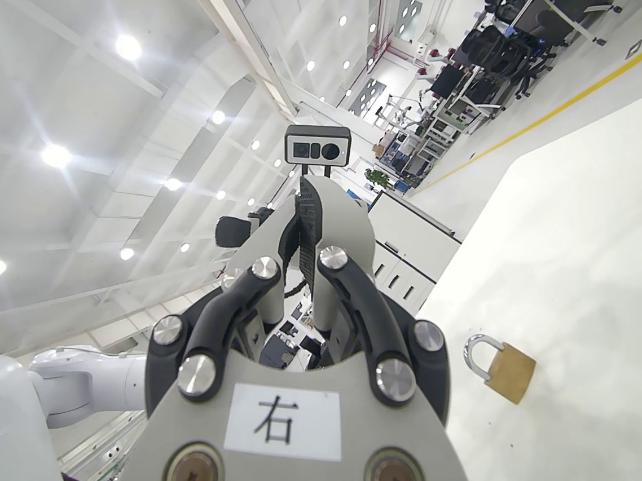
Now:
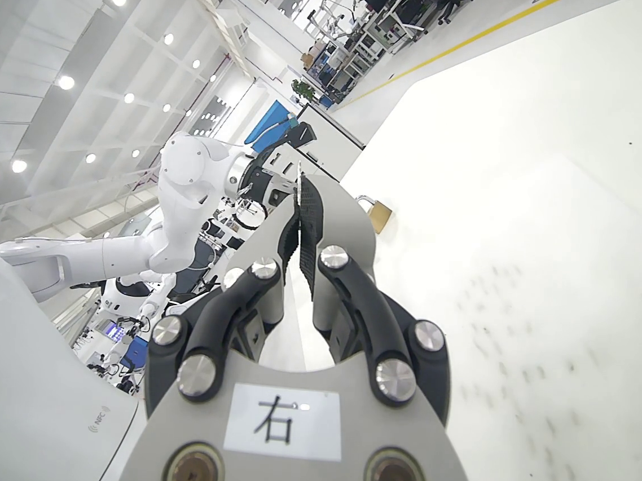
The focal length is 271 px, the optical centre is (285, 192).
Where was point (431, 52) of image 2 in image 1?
[514, 127]
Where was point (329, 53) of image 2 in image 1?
[400, 142]
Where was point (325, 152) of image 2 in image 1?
[408, 242]
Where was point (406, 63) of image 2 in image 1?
[487, 141]
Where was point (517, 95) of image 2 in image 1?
out of view
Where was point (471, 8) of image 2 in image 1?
[551, 78]
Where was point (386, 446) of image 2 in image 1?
on the gripper
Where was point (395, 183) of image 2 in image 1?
[534, 306]
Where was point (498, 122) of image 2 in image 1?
out of view
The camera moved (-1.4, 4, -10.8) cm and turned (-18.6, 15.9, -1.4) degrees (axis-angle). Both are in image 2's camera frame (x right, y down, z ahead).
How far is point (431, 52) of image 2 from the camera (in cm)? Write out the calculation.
In image 1: (514, 127)
Lens distortion: too large to triangulate
Depth by eye: about 343.6 cm
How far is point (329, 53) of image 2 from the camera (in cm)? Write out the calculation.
In image 1: (400, 142)
Lens distortion: small
With the camera's turn undone = (400, 142) rotated by (18.6, -15.9, 1.4) degrees = (329, 52)
Parallax in y = 52 - 53 = -1 px, too small to triangulate
Depth by eye: about 588.8 cm
